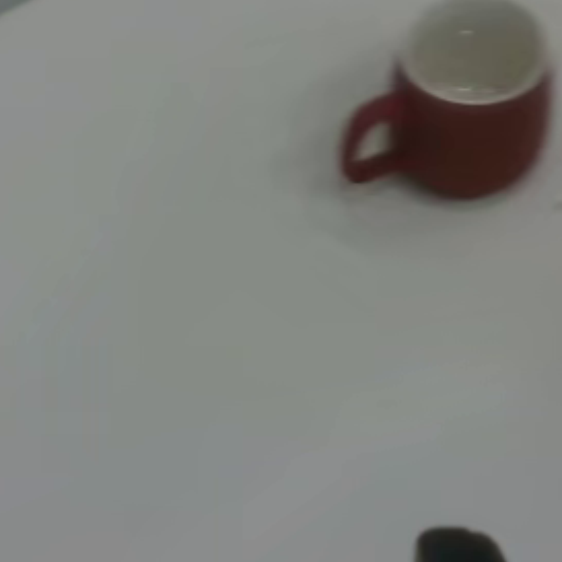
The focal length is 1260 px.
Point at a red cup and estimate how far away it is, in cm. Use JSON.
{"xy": [464, 112], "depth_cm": 64.9}
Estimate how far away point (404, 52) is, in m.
0.667
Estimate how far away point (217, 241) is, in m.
0.729
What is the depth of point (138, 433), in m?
0.675
